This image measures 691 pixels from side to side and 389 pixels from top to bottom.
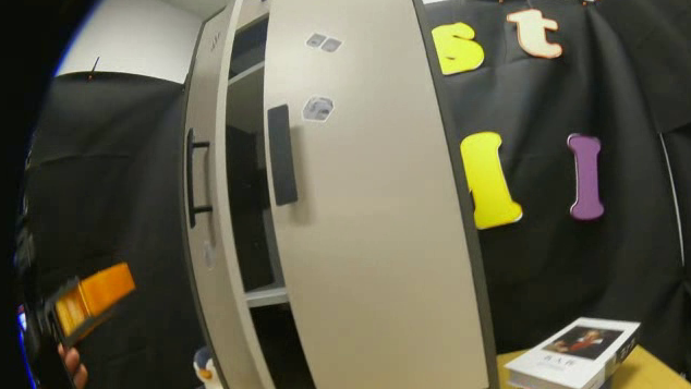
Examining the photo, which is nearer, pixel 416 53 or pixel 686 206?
pixel 416 53

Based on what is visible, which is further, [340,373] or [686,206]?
[686,206]

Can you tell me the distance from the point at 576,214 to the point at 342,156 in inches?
31.91

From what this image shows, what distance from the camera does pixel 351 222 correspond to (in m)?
0.41

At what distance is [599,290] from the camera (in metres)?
0.83

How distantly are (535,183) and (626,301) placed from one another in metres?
0.56

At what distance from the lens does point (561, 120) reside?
35.65 inches

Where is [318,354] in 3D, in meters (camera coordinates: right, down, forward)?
(-0.041, 0.218, 0.382)

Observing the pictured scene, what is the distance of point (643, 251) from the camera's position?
0.80 m

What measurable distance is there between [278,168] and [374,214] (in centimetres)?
13.6

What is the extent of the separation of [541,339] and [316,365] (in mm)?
839

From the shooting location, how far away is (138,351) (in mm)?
761

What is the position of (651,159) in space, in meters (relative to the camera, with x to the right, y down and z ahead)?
(1.000, -0.210, 0.833)

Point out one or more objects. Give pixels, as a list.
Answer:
- shelf (267, 294)

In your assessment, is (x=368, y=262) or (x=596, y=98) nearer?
(x=368, y=262)

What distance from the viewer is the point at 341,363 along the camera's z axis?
1.230 feet

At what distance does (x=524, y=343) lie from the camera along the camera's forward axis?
862 millimetres

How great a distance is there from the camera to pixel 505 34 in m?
1.01
